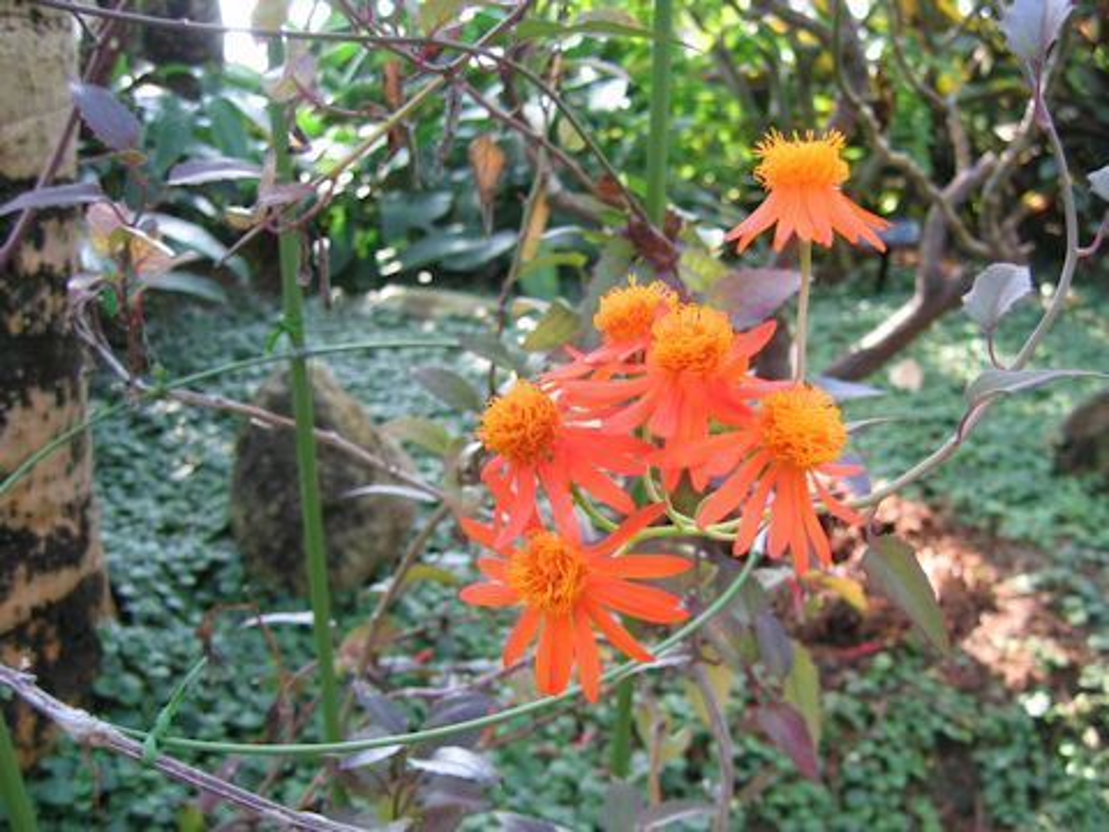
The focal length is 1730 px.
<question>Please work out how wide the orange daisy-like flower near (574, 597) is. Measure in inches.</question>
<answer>I'd put it at 2.3 inches.</answer>
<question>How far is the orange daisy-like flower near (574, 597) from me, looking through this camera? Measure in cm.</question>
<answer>It's 47.6 centimeters away.</answer>
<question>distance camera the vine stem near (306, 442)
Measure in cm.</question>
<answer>Its depth is about 70.9 centimeters.</answer>
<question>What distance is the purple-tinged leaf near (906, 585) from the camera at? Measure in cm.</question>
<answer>Around 53.6 centimeters.</answer>
